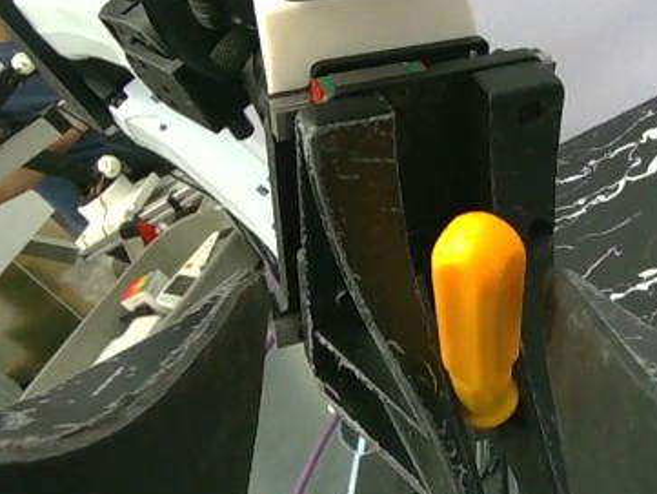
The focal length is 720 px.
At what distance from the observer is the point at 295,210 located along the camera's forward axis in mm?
199

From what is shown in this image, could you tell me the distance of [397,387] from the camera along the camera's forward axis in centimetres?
19.3

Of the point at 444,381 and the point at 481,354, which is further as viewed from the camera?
the point at 444,381

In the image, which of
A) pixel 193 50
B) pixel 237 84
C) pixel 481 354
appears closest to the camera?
pixel 481 354

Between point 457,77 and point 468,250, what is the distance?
0.062m

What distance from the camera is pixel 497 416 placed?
17.7 centimetres

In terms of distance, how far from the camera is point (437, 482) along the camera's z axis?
0.186 meters

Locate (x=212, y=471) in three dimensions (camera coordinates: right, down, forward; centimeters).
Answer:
(-1.7, 3.3, 10.9)

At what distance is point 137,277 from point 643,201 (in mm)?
675

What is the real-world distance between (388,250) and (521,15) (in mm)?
569

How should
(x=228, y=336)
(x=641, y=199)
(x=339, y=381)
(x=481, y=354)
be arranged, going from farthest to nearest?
1. (x=641, y=199)
2. (x=339, y=381)
3. (x=481, y=354)
4. (x=228, y=336)

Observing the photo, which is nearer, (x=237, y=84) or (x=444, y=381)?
(x=444, y=381)

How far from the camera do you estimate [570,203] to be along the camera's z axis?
0.621 m

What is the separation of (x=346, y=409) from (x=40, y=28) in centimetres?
37.0

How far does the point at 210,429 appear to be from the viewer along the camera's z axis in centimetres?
10.8

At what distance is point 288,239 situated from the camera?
20.5 cm

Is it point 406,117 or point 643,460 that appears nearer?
point 643,460

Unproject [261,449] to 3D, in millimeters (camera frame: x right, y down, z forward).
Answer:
(-57, 176, 651)

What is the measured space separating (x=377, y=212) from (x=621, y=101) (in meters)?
0.612

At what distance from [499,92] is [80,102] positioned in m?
0.416

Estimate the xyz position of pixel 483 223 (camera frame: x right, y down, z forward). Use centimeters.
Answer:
(2.9, -0.4, 13.0)

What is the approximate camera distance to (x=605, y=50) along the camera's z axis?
0.666m

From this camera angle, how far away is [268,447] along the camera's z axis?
2.124 ft
